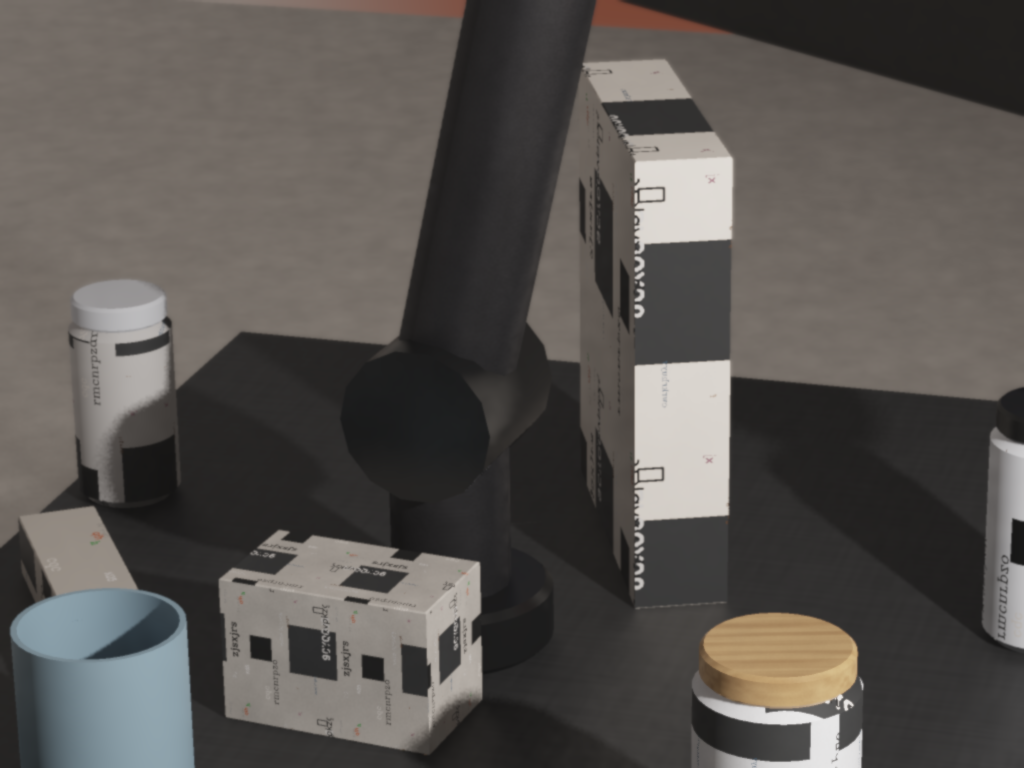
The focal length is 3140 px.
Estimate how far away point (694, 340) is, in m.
1.689
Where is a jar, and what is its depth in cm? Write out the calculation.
Position in the image: (124, 393)
Endpoints: (117, 280), (130, 507)
Size in pixels = √((130 - 117)² + (507 - 280)²) = 227 px
Physical size ≈ 13.7 cm
Depth = focal length × physical size / size in pixels = 3140 × 13.7 / 227 = 189.5 cm
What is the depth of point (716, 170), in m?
1.657
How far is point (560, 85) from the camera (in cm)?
156.3
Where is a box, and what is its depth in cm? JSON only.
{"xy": [655, 330], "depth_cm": 168.5}
